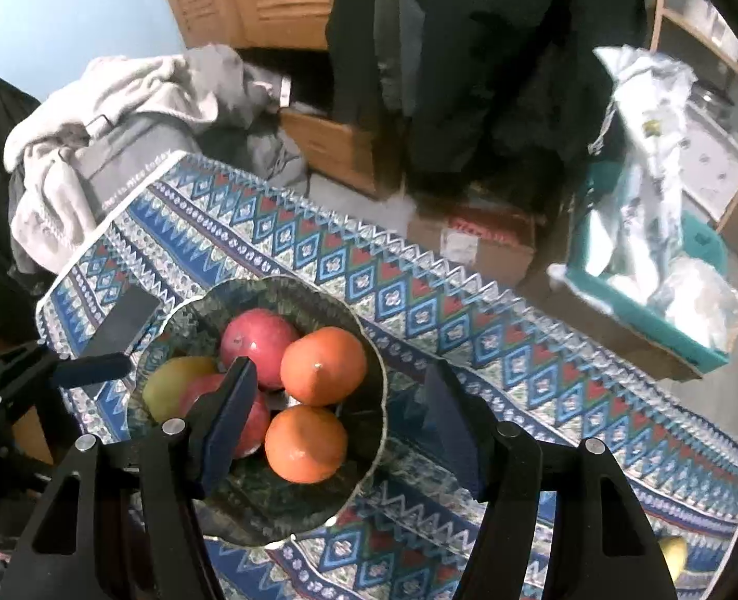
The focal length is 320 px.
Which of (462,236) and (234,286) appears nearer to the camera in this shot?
(234,286)

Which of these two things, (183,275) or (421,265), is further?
(183,275)

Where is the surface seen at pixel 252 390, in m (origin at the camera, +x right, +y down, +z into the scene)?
(-0.041, 0.033, 0.107)

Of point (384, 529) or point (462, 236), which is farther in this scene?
point (462, 236)

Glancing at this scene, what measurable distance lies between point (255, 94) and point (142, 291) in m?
0.57

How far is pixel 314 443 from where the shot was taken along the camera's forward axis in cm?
21.2

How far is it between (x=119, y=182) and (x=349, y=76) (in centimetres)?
43.7

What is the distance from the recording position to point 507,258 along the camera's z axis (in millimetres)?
591

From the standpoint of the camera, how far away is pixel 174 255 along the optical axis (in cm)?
36.1

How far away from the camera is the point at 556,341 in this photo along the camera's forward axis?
0.857 ft

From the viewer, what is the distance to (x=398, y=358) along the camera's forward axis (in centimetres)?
28.7

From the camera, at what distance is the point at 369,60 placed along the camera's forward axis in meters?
0.41

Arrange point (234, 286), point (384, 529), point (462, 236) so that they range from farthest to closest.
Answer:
1. point (462, 236)
2. point (234, 286)
3. point (384, 529)

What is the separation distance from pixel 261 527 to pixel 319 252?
0.28 m

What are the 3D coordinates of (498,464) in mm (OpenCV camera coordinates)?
(33, 42, 69)

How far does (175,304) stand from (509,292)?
14.69 inches

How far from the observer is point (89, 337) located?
12.14 inches

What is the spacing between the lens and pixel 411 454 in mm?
226

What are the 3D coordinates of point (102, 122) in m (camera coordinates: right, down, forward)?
(-0.406, -0.273, 0.308)

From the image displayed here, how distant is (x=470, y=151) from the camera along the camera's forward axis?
43.7 centimetres

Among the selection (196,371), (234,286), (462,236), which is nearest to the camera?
(196,371)

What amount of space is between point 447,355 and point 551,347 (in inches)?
3.98

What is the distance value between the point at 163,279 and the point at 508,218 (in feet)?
2.17
